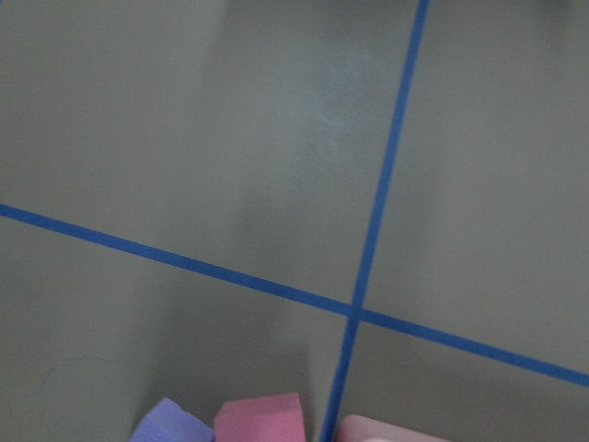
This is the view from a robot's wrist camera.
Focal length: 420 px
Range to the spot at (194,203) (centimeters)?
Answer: roughly 37.0 cm
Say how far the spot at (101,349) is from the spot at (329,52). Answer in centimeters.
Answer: roughly 33.2 cm
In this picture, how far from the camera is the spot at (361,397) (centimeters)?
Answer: roughly 34.5 cm
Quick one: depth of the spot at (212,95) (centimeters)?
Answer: roughly 39.2 cm
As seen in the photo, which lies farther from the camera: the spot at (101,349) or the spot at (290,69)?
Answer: the spot at (290,69)
